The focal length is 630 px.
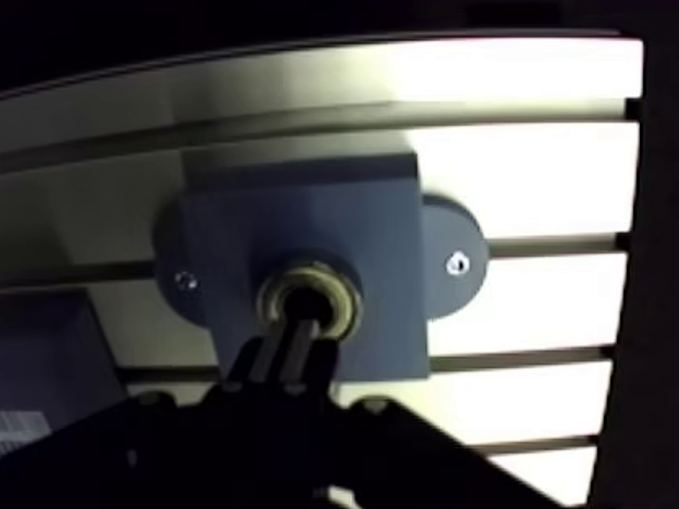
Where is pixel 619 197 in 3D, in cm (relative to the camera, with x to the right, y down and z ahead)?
(9.7, -2.1, 20.3)

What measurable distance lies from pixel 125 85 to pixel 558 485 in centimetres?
25.4

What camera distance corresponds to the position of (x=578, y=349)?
0.787ft

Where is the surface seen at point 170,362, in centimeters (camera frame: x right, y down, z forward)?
(-7.0, 4.4, 25.2)

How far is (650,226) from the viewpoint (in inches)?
45.32

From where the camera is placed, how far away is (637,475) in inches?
58.76

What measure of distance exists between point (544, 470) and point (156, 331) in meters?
0.18

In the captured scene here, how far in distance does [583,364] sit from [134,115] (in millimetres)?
195

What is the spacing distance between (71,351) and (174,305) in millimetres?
45

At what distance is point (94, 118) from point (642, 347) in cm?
135.4

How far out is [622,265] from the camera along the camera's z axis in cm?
21.5

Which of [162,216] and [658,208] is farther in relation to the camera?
[658,208]

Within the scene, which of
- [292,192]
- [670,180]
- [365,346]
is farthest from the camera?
[670,180]

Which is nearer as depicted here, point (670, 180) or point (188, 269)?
point (188, 269)

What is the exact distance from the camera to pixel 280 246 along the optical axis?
0.20 meters

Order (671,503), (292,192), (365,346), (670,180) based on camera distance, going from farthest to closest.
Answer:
1. (671,503)
2. (670,180)
3. (365,346)
4. (292,192)

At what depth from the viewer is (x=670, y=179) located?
3.609ft

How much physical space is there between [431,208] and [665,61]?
102.8 cm

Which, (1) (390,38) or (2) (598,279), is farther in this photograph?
(2) (598,279)

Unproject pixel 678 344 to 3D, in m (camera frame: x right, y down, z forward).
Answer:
(0.776, 0.204, 1.282)

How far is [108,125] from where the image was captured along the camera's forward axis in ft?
0.68

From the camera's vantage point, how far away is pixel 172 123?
20.7 cm

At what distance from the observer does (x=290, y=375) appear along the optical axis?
145mm
